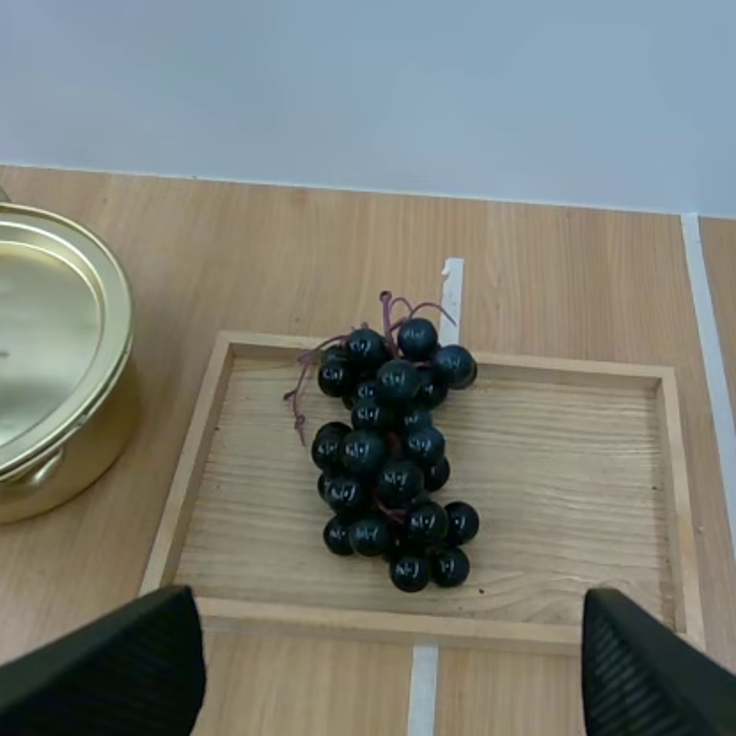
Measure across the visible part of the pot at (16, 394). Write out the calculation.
Real size ≈ 16.2 cm
Opposite edges: (16, 204), (16, 518)
Apparent size = 518 − 204 = 314 px
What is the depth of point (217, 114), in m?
0.437
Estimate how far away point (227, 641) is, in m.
0.328
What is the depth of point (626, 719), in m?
0.092
